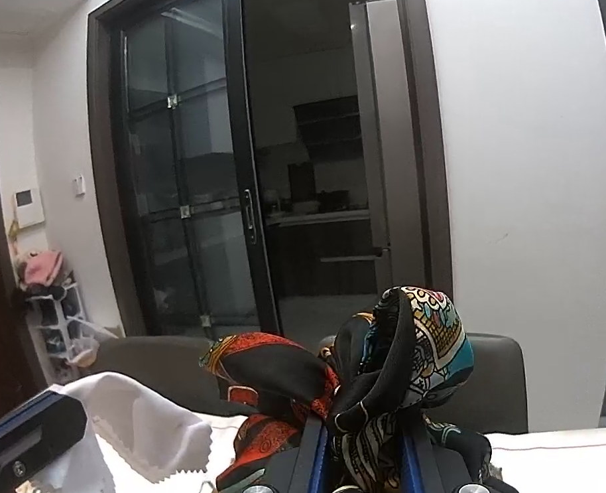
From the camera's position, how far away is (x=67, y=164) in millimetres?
1881

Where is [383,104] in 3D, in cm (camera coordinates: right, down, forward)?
(28.9, -55.0, 148.2)

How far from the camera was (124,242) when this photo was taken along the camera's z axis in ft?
6.305

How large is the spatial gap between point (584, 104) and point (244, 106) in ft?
4.032

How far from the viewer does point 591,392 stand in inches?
45.59

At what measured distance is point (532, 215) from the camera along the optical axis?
1.158m

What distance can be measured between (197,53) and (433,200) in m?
1.187

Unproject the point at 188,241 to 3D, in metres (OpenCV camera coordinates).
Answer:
(-0.516, -0.031, 1.799)

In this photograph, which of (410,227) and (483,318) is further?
(410,227)

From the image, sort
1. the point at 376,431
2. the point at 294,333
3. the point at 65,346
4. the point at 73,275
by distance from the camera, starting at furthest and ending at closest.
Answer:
1. the point at 294,333
2. the point at 73,275
3. the point at 65,346
4. the point at 376,431

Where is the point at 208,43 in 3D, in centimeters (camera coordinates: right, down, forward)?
(-42.8, -88.3, 158.8)

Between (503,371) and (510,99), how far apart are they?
929 mm

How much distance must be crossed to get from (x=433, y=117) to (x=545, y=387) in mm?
1031

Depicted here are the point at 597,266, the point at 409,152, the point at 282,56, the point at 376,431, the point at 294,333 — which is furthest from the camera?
the point at 282,56

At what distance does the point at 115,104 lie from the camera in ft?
5.960

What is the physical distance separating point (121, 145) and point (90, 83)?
0.381 metres

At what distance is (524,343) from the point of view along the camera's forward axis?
1238 millimetres

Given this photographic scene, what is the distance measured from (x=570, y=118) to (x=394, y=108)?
2.081 ft

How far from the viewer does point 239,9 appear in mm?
1503

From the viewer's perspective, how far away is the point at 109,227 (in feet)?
6.126

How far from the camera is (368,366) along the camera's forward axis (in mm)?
108

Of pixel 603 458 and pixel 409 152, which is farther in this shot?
pixel 409 152

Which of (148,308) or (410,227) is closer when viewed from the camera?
(410,227)
